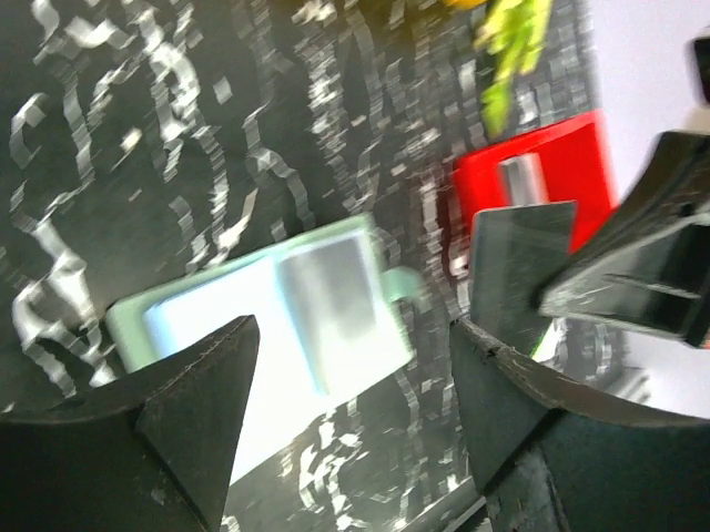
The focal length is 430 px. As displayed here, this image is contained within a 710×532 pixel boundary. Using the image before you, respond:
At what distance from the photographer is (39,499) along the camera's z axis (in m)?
0.05

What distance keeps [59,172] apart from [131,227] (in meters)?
0.04

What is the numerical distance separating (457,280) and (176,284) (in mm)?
235

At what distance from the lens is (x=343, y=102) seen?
0.29 meters

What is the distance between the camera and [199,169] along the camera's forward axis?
22.0cm

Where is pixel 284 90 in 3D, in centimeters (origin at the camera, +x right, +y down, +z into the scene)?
(-4.3, -10.8, 26.0)

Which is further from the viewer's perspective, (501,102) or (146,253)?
(501,102)

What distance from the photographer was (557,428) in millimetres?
69

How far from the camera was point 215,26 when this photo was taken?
0.23m

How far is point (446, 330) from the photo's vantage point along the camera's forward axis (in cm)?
35.2

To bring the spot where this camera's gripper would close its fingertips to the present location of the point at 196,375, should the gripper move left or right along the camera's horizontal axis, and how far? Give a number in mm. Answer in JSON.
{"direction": "left", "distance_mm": 33}

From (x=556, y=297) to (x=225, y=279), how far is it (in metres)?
0.16

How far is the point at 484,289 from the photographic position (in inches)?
7.76

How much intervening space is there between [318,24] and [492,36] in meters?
0.23

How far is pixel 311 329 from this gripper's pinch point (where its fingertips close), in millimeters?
103

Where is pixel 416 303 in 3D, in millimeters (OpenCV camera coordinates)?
(45, 25, 329)

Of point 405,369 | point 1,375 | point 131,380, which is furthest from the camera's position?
point 405,369

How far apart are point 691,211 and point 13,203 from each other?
291 millimetres

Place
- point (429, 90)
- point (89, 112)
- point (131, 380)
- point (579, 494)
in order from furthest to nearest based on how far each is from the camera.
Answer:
point (429, 90), point (89, 112), point (131, 380), point (579, 494)

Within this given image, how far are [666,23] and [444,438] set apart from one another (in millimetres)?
714

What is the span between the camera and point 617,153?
70.8cm

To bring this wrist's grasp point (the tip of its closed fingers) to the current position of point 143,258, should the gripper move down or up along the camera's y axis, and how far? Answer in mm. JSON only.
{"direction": "up", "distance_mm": 24}

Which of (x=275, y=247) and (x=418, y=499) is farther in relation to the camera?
(x=418, y=499)

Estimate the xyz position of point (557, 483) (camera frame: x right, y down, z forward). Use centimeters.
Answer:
(3.2, 3.4, 6.9)

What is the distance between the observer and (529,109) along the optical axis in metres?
0.49

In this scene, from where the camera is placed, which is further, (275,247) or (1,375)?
(275,247)

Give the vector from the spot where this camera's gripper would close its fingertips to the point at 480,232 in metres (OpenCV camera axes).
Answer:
(0.055, -0.036, 0.036)
